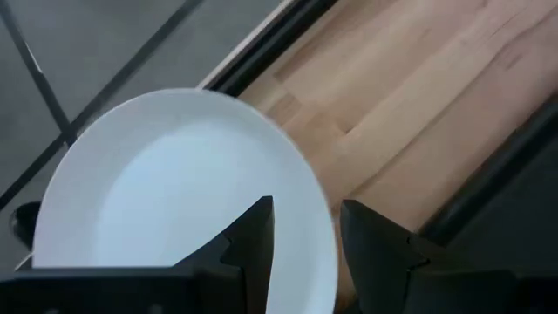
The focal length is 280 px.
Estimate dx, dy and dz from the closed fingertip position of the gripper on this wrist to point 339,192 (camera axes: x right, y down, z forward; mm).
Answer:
(41, 10, 137)

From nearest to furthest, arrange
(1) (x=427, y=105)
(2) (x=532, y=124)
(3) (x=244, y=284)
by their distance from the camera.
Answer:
(3) (x=244, y=284)
(2) (x=532, y=124)
(1) (x=427, y=105)

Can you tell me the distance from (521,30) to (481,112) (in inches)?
2.93

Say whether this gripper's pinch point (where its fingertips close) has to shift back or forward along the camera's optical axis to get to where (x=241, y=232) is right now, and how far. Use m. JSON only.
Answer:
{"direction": "back", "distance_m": 0.035}

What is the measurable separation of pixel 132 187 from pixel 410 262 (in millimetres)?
280

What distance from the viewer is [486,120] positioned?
0.737 feet

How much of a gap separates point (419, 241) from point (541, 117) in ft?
0.69

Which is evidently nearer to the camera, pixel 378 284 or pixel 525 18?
pixel 378 284

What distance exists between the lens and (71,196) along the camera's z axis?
270 mm

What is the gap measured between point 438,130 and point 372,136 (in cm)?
5.3

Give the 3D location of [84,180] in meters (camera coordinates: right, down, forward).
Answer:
(-0.192, 0.021, 0.272)

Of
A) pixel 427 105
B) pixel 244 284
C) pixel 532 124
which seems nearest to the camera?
pixel 244 284

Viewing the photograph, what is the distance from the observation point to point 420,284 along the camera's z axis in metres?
0.06

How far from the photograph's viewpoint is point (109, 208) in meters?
0.28

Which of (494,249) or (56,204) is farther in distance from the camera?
(56,204)

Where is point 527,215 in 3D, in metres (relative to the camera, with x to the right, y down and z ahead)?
(0.183, 0.042, 0.207)

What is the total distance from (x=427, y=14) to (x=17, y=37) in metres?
2.32

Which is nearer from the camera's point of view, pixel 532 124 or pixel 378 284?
pixel 378 284

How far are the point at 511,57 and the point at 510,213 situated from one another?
12.6 centimetres

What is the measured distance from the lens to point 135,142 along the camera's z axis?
0.27 meters

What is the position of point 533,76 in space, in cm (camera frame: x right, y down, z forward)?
(19.7, -6.5, 21.9)

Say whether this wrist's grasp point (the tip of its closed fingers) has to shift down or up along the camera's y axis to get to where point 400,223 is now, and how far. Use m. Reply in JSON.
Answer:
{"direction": "down", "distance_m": 0.033}

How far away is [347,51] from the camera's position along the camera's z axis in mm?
275

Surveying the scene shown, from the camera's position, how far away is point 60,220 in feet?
0.88

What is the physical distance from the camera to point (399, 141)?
24.5cm

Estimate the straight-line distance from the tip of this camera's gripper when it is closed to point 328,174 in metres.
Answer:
0.15

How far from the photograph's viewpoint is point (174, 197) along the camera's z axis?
0.27 meters
